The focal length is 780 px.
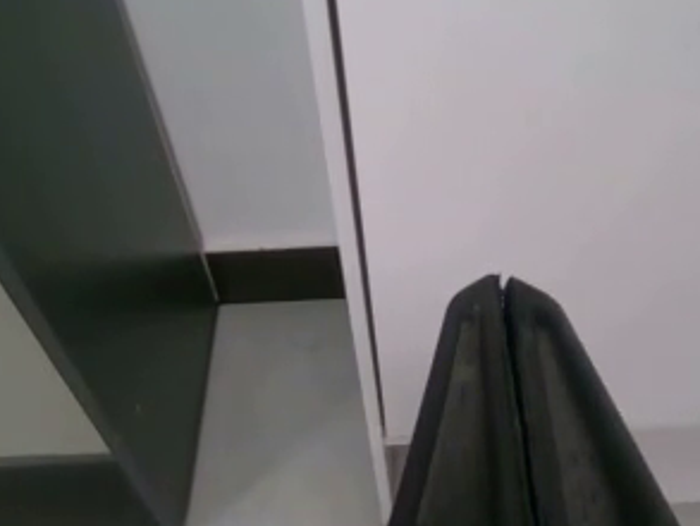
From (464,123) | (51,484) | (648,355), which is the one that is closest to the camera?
(464,123)

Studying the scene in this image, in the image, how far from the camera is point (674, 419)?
1.905 ft

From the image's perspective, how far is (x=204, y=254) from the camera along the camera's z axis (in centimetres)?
85.7

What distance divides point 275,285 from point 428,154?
1.701ft

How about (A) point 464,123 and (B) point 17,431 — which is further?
(B) point 17,431

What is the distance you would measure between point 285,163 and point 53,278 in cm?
31.7

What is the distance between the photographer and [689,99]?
1.226 ft

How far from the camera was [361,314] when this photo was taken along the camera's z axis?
0.486 meters

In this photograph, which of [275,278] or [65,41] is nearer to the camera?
[65,41]

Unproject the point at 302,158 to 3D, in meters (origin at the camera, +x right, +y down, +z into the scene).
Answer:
(-0.044, -0.099, 0.778)

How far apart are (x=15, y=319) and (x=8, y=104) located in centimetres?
12.5

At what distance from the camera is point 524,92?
37.4cm

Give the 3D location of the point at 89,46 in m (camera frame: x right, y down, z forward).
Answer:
(-0.185, -0.154, 0.598)

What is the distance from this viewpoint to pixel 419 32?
355 mm

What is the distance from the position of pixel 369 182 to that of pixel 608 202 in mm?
132

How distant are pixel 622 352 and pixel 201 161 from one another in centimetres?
45.5

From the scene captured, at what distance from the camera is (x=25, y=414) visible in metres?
0.563

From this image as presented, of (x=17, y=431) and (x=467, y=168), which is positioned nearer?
(x=467, y=168)

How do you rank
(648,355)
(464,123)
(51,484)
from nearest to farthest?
(464,123) < (648,355) < (51,484)

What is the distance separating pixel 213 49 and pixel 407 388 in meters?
0.351

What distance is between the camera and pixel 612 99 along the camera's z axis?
37.5cm

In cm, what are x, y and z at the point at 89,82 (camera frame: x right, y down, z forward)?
(-18.4, -12.7, 59.3)

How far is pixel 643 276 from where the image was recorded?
1.515 ft
